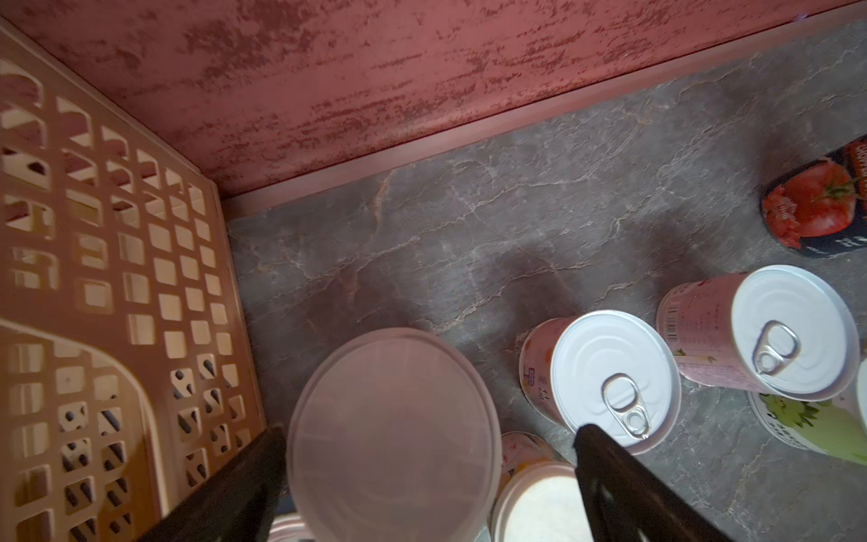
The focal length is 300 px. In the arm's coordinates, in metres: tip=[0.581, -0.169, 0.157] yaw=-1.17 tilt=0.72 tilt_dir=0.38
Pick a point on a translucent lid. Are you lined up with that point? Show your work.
Translucent lid: pixel (393, 436)
Going straight down, the gripper lands at: (430, 440)
Offset right in the image ≈ -0.011 m
Offset up in the image ≈ 0.002 m
Image right, in the arm's axes = (cos(yaw), sin(yaw)) = (cos(-1.17), sin(-1.17)) = (0.390, -0.921)
Image up, in the arm's axes = (-sin(yaw), cos(yaw)) = (0.921, 0.390)
Move = offset right * image right + offset up * image up = -0.011 * (0.390, -0.921) + 0.002 * (0.921, 0.390) = (-0.002, 0.011) m
Goal = tip + move = (0.581, -0.169) + (-0.002, 0.011) = (0.579, -0.158) m
Length of the move = sqrt((-0.002)^2 + 0.011^2) = 0.011 m
Lined up (within 0.02 m)? 0.011 < 0.02, so yes
